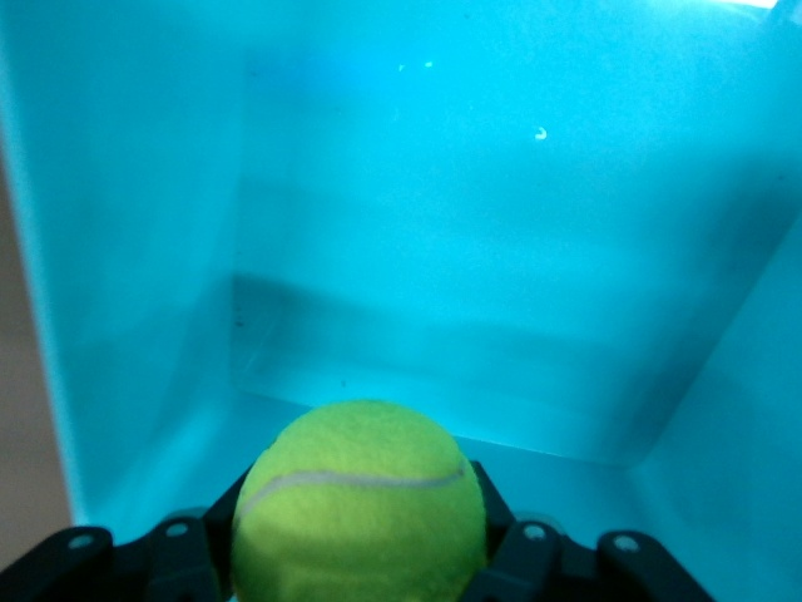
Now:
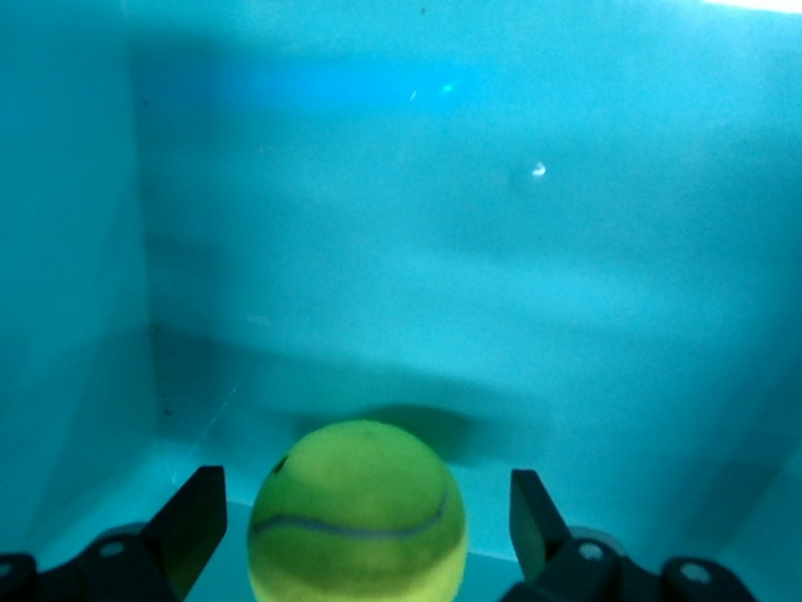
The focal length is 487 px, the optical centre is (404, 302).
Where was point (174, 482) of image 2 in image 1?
[240, 386]
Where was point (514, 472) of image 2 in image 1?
on the gripper
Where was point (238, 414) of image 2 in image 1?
[300, 326]
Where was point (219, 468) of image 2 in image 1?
on the gripper
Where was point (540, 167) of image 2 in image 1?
[542, 131]
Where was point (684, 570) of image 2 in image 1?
on the gripper
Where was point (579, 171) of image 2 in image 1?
[568, 138]
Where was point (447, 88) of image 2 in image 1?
[479, 76]
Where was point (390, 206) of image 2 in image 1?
[432, 161]
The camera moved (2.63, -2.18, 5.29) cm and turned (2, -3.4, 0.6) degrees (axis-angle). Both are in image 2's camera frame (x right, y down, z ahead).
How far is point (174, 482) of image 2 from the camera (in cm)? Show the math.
Match in image 1: (240, 386)
Lens distortion: small
Corrected for the turn = (240, 386) rotated by (-2, 3.4, -0.6) degrees = (272, 404)
Parallax in x = 272 − 174 = 98 px
Pixels from centre = 272 − 404 = -132 px
Depth = (focal length × move right − pixels from centre × move ahead) / parallax = (487 × 2.63 − (-132) × 5.29) / 98 = (1280.81 − (-698.28)) / 98 = 1979.09 / 98 = 20.2 cm
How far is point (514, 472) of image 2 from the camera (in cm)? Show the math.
Match in image 1: it moves with the camera, so can't triangulate
Depth by eye ≈ 14.4 cm
